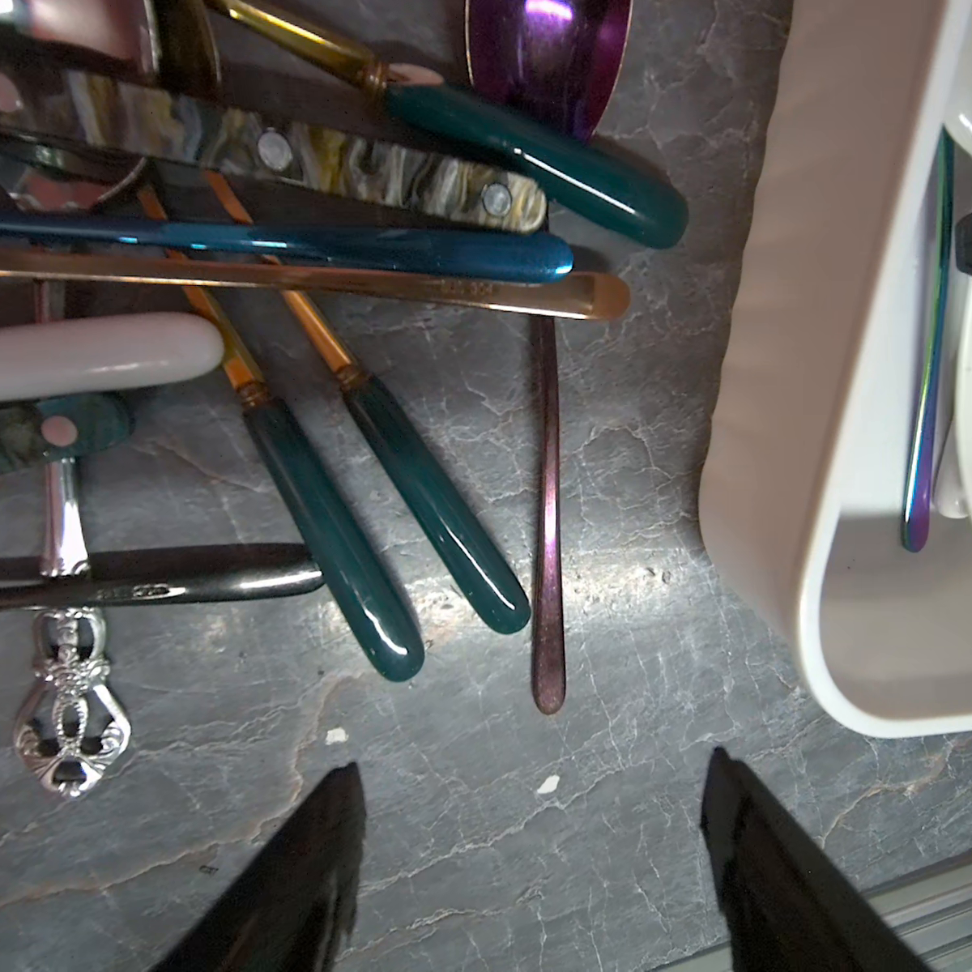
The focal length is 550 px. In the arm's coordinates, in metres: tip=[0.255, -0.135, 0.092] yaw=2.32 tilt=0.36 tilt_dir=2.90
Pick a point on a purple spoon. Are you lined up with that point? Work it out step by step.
Purple spoon: at (546, 49)
Where the gripper would land: (468, 600)
Gap right in the image ≈ 0.021 m
Gap up in the image ≈ 0.128 m
Image right, in the arm's axes = (cos(yaw), sin(yaw)) = (cos(2.32), sin(2.32)) = (-0.681, 0.732)
Image up, in the arm's axes = (-sin(yaw), cos(yaw)) = (-0.732, -0.681)
Move = gap right × image right + gap up × image up = 0.021 × (-0.681, 0.732) + 0.128 × (-0.732, -0.681) = (-0.108, -0.072) m
Target = tip + move = (0.255, -0.135) + (-0.108, -0.072) = (0.147, -0.207) m
Distance to move = √((-0.108)² + (-0.072)²) = 0.130 m
Lined up (within 0.02 m)? 0.130 ≥ 0.02, so no
